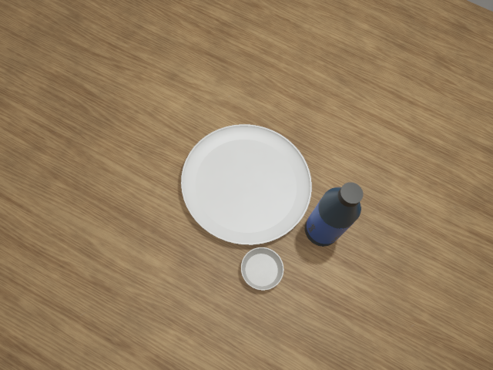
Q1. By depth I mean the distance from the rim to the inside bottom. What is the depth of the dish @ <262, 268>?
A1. 1 cm

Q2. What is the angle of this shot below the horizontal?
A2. 66 deg

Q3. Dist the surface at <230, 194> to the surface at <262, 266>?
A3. 13 cm

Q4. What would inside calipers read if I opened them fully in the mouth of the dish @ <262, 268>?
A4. 6 cm

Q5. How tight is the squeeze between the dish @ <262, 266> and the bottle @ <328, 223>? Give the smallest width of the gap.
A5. 6 cm

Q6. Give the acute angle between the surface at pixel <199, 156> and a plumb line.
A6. 72 deg

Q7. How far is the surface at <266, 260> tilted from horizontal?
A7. 1 deg

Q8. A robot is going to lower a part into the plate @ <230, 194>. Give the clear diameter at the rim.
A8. 21 cm

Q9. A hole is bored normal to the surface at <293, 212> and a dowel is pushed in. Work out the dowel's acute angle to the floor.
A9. 72 deg

